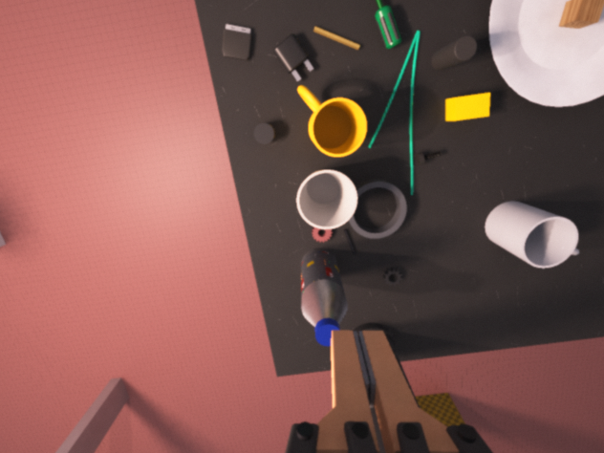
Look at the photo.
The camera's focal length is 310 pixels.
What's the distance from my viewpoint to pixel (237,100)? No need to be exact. About 464 millimetres.
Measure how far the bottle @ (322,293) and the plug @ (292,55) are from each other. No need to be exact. About 328 millimetres.
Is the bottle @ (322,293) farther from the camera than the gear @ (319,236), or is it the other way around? The gear.
